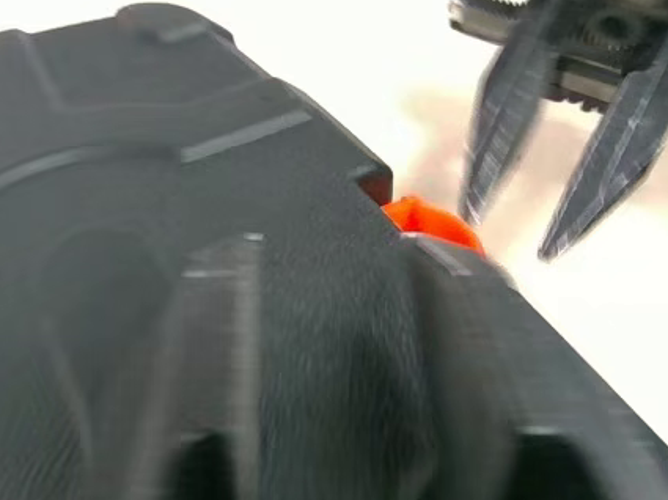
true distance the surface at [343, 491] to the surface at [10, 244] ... 8 cm.
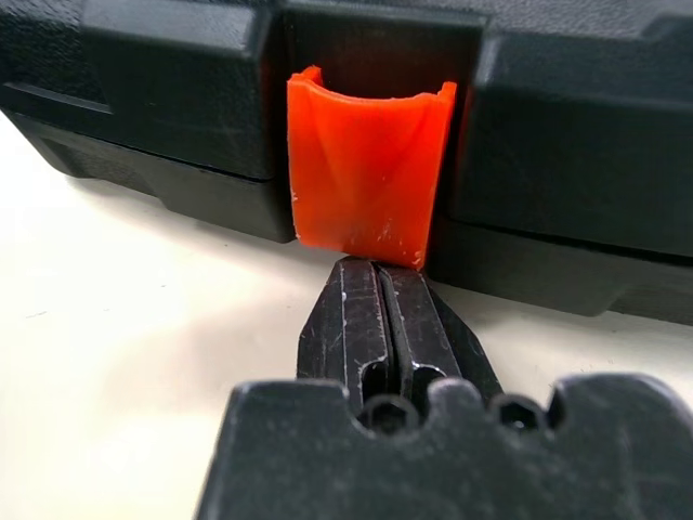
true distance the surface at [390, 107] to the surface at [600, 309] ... 7 cm.
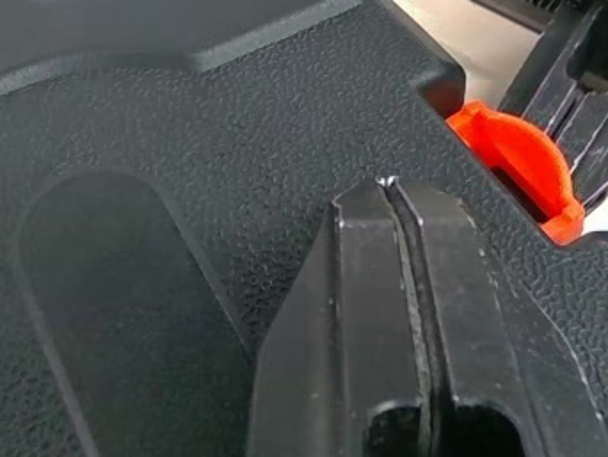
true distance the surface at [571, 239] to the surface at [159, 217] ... 6 cm.
